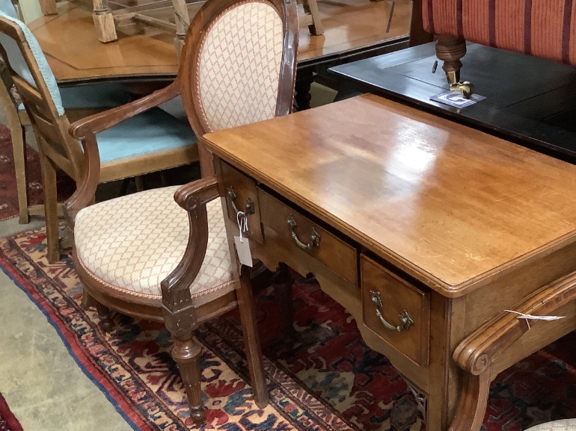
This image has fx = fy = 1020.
1. camera to the carved chair arm at (484,371) distance pls
a) 165 cm b) 268 cm
a)
2. Quick one: depth of the white price tag at (243,241)?
a) 149 cm b) 210 cm c) 106 cm d) 75 cm
b)
